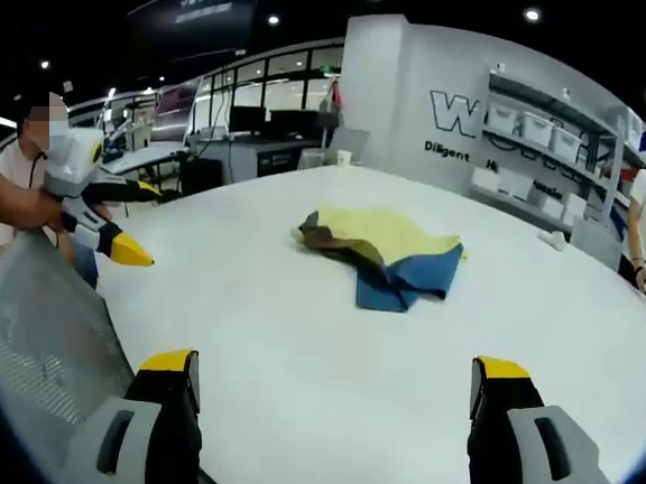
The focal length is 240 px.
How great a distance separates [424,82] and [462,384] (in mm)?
2933

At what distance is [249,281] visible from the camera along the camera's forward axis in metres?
0.305

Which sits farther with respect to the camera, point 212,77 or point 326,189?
point 212,77

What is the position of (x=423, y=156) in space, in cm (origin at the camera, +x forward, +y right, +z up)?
(242.3, 114.2, 99.3)

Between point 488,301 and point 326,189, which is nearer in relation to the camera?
point 488,301

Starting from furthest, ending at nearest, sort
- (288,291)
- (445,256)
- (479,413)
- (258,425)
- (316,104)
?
(316,104) → (445,256) → (288,291) → (258,425) → (479,413)

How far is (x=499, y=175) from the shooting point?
1703mm

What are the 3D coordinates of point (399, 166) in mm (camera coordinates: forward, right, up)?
(2612, 905, 904)

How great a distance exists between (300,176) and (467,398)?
0.841 metres

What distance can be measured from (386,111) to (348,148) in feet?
2.075

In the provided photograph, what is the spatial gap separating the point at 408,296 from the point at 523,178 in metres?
2.314

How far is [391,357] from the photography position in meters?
0.214

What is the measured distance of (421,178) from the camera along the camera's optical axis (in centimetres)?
252.4

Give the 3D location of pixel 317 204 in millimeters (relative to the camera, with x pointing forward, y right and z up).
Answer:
(599, -13, 96)

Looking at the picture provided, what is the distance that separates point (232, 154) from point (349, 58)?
5.870ft

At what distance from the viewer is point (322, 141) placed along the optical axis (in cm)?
261.6

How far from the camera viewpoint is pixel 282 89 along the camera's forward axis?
11.803 feet

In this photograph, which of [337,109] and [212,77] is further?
[212,77]

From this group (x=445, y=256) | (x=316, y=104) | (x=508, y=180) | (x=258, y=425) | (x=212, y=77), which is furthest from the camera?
(x=212, y=77)

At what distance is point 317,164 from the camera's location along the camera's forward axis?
2.484 metres

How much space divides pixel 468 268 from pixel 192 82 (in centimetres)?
92.2

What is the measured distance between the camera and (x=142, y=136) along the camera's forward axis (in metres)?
3.155

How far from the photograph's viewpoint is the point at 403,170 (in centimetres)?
261.1
